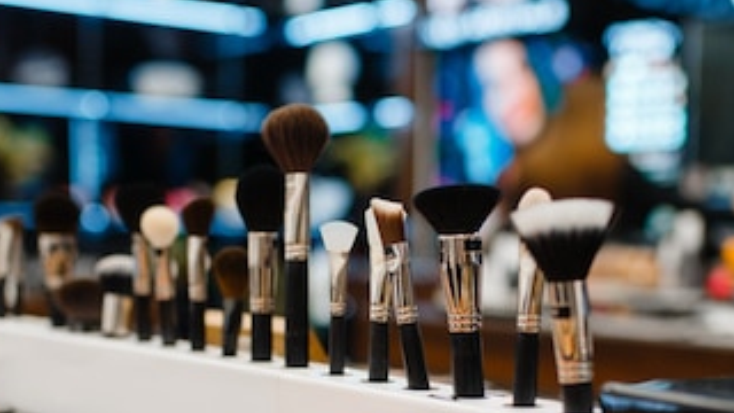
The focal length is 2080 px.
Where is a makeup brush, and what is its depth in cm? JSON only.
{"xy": [297, 164], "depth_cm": 99.5}
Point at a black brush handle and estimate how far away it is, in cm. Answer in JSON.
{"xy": [297, 313], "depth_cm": 102.1}
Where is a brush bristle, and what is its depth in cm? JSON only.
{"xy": [565, 235], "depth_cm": 82.5}
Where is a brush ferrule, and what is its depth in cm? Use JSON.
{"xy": [569, 331], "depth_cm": 84.7}
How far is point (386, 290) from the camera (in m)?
0.953
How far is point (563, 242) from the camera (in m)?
0.827
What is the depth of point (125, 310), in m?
1.205
